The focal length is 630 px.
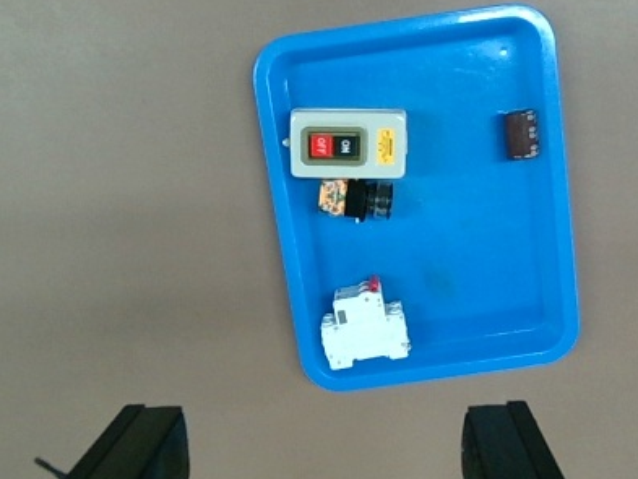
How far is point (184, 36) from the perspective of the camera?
55.5 cm

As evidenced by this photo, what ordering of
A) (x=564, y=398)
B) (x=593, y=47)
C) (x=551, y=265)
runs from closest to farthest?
(x=593, y=47) < (x=551, y=265) < (x=564, y=398)

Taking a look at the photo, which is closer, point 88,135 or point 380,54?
point 380,54

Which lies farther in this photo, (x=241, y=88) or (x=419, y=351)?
(x=419, y=351)

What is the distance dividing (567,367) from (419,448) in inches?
6.61

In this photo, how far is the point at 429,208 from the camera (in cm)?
57.8

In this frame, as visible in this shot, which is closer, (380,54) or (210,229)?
(380,54)

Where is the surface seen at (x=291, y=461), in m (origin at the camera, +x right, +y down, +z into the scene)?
(-0.027, 0.224, 0.653)

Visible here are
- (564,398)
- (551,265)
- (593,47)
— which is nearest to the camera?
(593,47)

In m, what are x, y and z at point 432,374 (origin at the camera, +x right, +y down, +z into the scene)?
(0.107, 0.126, 0.592)

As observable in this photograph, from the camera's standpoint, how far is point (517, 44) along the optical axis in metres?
0.529

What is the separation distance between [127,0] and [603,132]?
44.0 cm

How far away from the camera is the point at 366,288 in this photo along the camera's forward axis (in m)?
0.581

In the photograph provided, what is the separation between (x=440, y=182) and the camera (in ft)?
1.872

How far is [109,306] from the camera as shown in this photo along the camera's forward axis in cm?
62.4

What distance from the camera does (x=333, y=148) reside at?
51.6 centimetres

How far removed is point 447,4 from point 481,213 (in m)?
0.191

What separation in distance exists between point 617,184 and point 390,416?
31.3 cm

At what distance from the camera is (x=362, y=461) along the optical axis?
25.48 inches

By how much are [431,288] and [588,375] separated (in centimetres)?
18.1

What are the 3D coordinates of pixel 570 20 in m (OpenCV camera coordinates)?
(0.221, -0.192, 0.526)

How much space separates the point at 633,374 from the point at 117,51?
57.4cm

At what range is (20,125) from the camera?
58.7 centimetres
